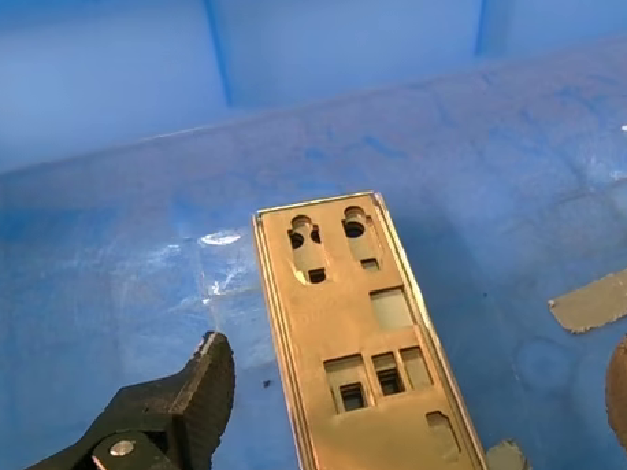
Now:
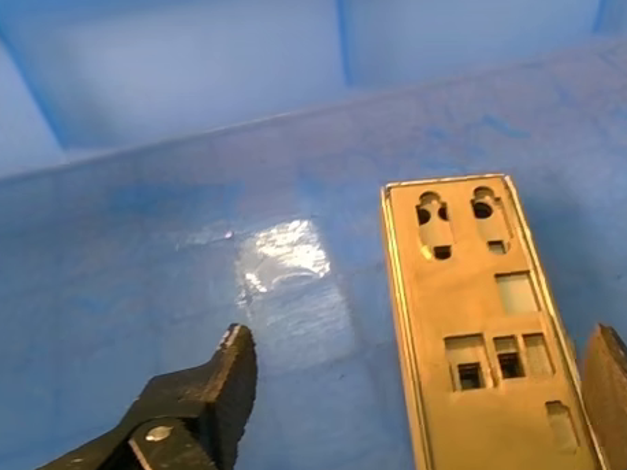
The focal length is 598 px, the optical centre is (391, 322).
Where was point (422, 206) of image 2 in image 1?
[294, 230]
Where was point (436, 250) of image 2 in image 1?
[310, 273]
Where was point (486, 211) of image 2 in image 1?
[358, 230]
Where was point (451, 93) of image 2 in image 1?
[334, 114]
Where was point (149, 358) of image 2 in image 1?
[6, 391]
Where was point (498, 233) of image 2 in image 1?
[371, 251]
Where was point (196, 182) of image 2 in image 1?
[68, 207]
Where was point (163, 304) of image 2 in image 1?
[25, 335]
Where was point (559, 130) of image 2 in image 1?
[437, 151]
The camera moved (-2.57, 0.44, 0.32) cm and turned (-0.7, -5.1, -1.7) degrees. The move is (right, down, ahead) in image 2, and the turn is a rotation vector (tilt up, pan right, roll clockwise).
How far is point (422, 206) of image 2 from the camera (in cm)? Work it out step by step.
In image 1: (294, 230)
Lens distortion: small
Corrected for the turn = (294, 230) rotated by (0.7, 5.1, 1.7) degrees = (351, 221)
Disparity in x = 351 - 422 = -71 px
Pixels from centre = 351 - 391 = -40 px
Depth = (focal length * move right - pixels from centre * move ahead) / disparity = (598 * (-2.57) - (-40) * 0.32) / (-71) = (-1536.86 - (-12.8)) / (-71) = -1524.06 / (-71) = 21.5 cm
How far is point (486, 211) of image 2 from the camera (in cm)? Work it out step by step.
In image 1: (358, 230)
Lens distortion: small
Corrected for the turn = (358, 230) rotated by (0.7, 5.1, 1.7) degrees = (414, 222)
Disparity in x = 414 - 486 = -72 px
Pixels from centre = 414 - 391 = 23 px
Depth = (focal length * move right - pixels from centre * move ahead) / disparity = (598 * (-2.57) - 23 * 0.32) / (-72) = (-1536.86 - 7.36) / (-72) = -1544.22 / (-72) = 21.4 cm
